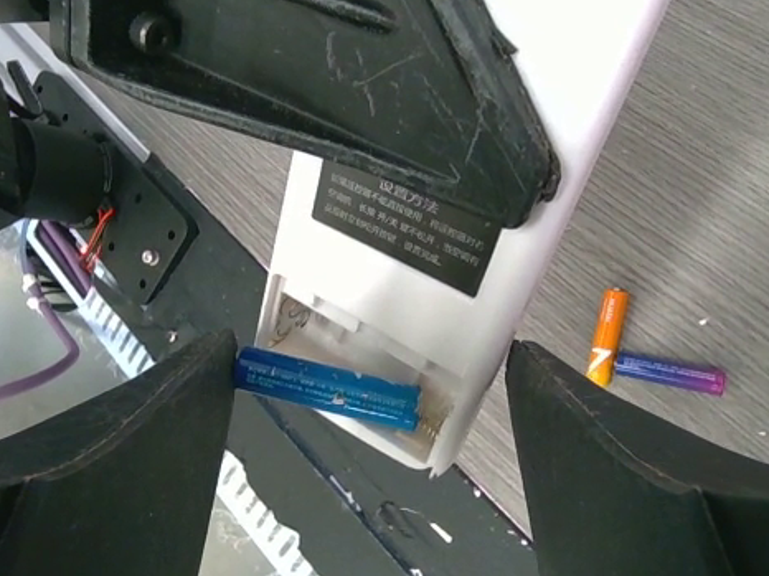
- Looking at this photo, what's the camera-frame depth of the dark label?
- 11.8 cm.
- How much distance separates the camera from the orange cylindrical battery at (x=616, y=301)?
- 27.8 cm.
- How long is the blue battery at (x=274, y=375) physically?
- 4.1 cm.
